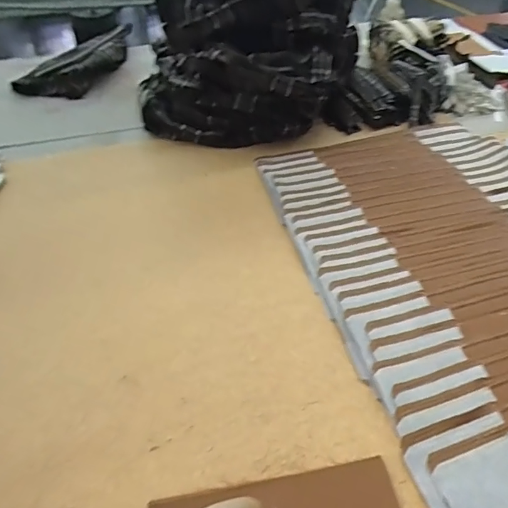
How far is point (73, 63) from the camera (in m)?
0.972
